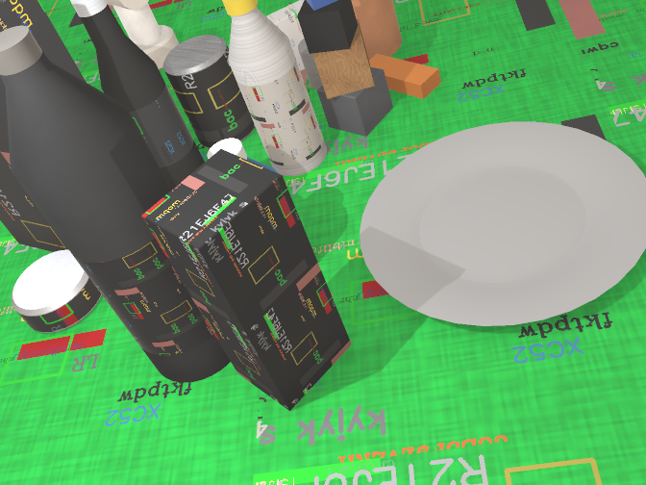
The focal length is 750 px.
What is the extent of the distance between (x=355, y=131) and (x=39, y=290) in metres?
0.363

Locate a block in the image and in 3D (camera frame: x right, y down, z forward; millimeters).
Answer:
(328,26), at (5, -210, 727)

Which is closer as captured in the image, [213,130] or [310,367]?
[310,367]

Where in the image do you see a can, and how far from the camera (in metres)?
(54, 293), 0.713 metres

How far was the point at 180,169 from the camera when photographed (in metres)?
0.809

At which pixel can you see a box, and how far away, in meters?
[252, 273], 0.502 meters

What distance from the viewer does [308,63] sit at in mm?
873

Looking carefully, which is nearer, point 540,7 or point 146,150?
point 146,150

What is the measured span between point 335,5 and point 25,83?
351mm

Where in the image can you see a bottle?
(140,91)

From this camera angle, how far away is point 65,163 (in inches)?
18.69

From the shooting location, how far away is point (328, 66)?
2.481 feet

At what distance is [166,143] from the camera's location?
0.784m

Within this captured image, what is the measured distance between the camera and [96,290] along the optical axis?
28.85 inches

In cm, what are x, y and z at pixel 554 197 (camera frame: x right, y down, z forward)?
(20.5, -4.0, 66.4)

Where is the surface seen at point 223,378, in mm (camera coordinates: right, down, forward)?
(-84, 115, 630)

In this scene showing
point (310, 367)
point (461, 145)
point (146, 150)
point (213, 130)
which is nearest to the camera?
point (146, 150)

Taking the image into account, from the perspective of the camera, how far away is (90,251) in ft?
1.723

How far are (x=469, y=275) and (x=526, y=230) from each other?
0.067 meters

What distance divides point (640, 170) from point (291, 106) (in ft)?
1.067

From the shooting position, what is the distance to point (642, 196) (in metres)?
0.623
